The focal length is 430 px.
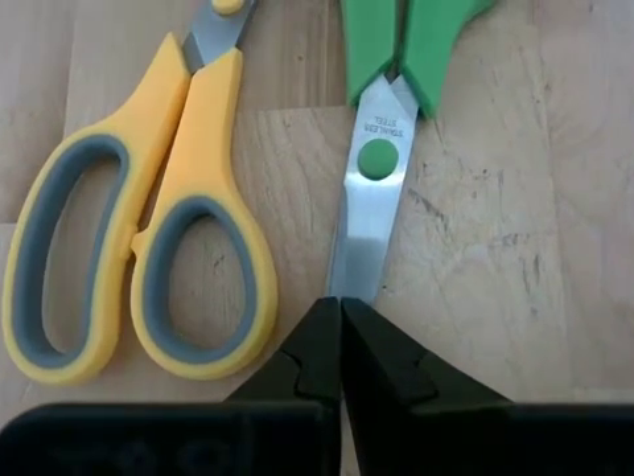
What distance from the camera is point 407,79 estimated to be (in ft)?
0.364

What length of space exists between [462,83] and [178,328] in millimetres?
98

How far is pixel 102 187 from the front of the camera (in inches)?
4.56

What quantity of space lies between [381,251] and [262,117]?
0.049 meters

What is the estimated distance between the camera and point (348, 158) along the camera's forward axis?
11.2 cm

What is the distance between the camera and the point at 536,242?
105mm

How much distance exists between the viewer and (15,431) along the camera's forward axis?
3.3 cm

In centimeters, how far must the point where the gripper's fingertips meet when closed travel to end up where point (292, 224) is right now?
2.5

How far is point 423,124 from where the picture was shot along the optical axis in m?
0.113

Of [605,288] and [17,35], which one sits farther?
[17,35]

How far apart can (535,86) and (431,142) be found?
1.20 inches

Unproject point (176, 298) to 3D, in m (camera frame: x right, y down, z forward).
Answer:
(-0.037, 0.016, 0.108)

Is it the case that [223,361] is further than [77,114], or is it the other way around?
[77,114]

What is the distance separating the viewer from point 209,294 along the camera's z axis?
10.8 centimetres

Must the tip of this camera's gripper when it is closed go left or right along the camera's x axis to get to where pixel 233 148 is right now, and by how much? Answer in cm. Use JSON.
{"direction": "left", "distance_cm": 2.8}

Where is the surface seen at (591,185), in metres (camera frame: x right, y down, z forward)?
(0.067, -0.013, 0.107)

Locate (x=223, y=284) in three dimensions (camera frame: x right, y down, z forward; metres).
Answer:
(-0.024, 0.012, 0.108)

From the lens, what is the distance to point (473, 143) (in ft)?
0.364

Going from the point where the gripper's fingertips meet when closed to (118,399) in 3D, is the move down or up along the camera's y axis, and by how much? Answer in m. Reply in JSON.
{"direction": "down", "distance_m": 0.023}

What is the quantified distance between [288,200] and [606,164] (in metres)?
0.079

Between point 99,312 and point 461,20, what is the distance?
4.66 inches

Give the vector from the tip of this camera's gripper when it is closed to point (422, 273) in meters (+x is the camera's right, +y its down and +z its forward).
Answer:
(0.021, -0.010, -0.003)

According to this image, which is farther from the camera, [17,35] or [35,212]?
[17,35]

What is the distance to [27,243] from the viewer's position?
0.352 feet

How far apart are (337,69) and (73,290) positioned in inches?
3.68
